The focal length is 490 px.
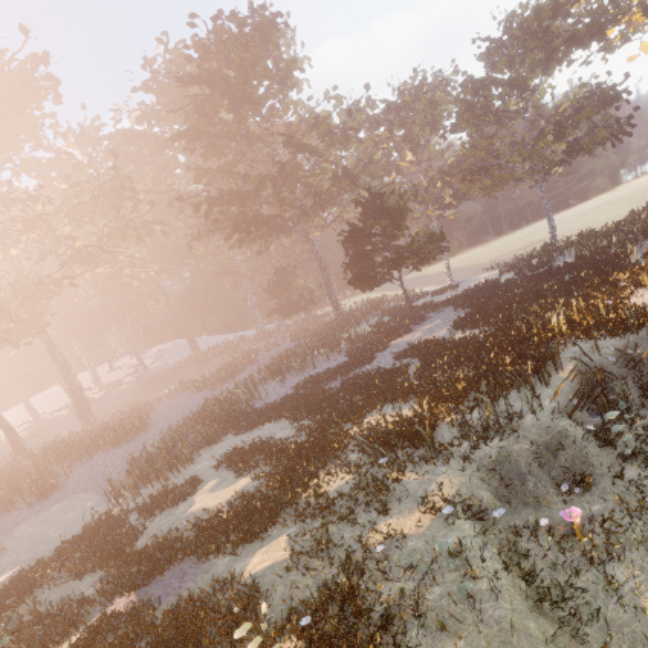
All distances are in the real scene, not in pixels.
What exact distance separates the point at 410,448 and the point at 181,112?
59.7 meters

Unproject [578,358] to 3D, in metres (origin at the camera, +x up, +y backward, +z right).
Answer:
(-1.13, -14.80, 8.23)

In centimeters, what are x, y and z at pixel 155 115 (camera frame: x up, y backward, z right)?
(2246, -5906, -1794)

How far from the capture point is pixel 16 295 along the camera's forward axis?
140 ft

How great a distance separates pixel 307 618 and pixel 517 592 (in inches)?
147

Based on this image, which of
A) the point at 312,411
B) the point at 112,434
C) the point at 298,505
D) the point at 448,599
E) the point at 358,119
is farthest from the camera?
the point at 358,119

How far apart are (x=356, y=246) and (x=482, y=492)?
74.2 feet

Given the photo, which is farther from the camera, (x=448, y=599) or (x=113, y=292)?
(x=113, y=292)

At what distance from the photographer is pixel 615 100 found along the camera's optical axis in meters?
37.6

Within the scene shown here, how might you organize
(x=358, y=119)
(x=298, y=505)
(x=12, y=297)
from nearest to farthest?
1. (x=298, y=505)
2. (x=12, y=297)
3. (x=358, y=119)

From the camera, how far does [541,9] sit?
36.1 meters

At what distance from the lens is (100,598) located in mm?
13961

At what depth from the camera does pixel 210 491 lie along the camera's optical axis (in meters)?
18.7

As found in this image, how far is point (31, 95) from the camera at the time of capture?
5393 cm

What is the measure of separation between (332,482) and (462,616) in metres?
7.49

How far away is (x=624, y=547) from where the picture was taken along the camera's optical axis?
7803mm

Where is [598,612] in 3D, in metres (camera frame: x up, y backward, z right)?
(-4.70, -7.05, 4.46)

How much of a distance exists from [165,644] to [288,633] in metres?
2.87

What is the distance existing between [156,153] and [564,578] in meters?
62.7

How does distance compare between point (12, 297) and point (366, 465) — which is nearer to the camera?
point (366, 465)

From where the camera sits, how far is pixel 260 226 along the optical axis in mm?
42382

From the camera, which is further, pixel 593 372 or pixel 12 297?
pixel 12 297

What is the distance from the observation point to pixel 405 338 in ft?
98.2
